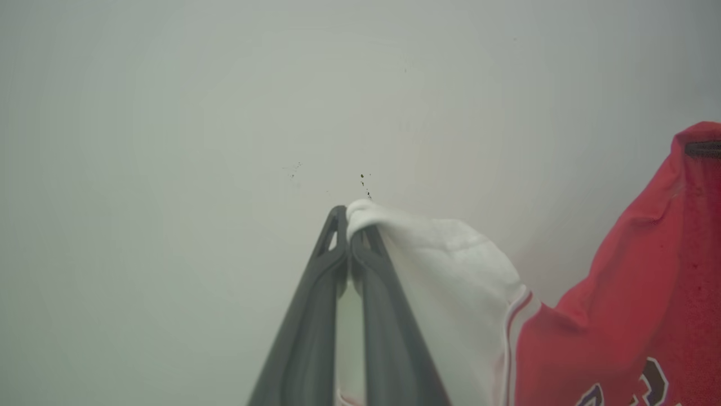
Input: I'd like the distance from the camera to the spot at (150,149). Spell it out.
Output: fourteen inches
Input: Tell me the distance between the spot at (150,149) and the spot at (85,131). Spell it out.
Output: three inches
Input: Length of the straight line joining the spot at (177,131) and the spot at (102,116)? Spell it out.
Output: four inches
Input: What is the Euclidean distance between the spot at (184,83) and the spot at (128,71)? Spell it out.
Output: three inches
Input: What depth would a depth sensor at the camera report for the spot at (177,131)? Spell it out.
Output: fourteen inches
Input: Could you estimate how far the spot at (184,83) is from the camera? Spell it out.
Output: fourteen inches
Input: For this image, is the spot at (118,147) less than 20 inches away from the camera? Yes or no?
Output: yes
